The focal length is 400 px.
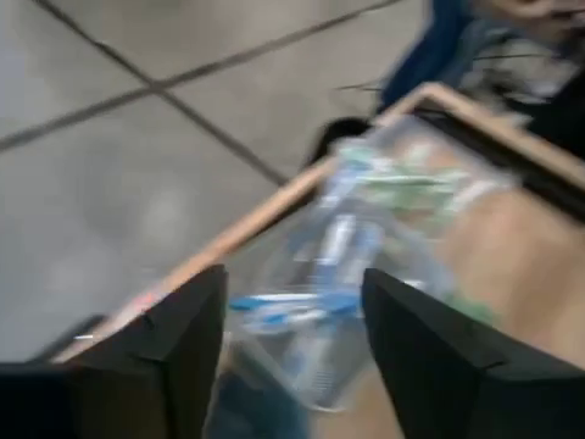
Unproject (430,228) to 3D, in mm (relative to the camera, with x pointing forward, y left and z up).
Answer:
(475, -160, -11)

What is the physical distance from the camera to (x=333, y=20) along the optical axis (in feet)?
10.857

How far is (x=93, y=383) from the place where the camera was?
37mm

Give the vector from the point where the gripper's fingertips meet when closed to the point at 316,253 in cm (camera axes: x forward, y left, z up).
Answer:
(27.0, -2.1, -1.2)

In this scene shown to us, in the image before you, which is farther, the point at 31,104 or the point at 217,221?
the point at 31,104

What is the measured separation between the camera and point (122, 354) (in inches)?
2.33

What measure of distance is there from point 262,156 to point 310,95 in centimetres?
71.1

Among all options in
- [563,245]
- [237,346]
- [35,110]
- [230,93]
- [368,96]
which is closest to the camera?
[237,346]

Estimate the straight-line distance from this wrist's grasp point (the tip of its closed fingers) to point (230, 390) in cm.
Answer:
23.0

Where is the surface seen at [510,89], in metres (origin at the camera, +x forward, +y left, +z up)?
(2.491, -1.311, 0.786)

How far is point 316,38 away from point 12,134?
218.2 centimetres

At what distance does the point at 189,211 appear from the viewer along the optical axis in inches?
61.34

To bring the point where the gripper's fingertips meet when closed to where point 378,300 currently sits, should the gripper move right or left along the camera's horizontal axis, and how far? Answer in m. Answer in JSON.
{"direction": "right", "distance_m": 0.019}

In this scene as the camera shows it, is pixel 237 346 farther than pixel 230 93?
No

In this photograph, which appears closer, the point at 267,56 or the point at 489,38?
the point at 489,38

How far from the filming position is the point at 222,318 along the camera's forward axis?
0.313ft

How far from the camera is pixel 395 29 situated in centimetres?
351.0

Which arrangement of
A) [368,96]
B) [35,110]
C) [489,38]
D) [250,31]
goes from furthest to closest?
[250,31] > [368,96] > [35,110] > [489,38]

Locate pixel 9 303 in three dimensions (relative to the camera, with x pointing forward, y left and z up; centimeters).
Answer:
(112.4, 86.2, -25.4)

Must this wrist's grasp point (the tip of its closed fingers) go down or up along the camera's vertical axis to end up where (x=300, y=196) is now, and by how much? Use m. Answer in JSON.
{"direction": "up", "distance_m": 0.048}

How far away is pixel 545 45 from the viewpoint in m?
1.414

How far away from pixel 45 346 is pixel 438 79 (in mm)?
1882

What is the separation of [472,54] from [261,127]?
100.2 cm

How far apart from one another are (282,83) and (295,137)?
53.2 cm

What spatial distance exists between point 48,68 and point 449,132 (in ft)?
6.790

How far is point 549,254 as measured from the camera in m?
0.567

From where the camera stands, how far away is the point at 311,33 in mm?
3032
